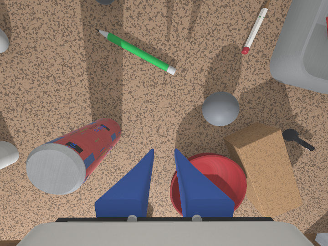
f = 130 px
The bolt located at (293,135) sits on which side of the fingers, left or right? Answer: right
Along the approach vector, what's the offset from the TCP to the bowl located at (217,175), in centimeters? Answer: 8.8
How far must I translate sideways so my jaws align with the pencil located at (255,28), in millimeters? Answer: right by 147
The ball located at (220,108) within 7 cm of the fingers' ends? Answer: no
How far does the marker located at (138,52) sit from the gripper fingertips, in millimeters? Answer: 163
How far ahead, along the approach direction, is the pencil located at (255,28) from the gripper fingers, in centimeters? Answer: 9.0
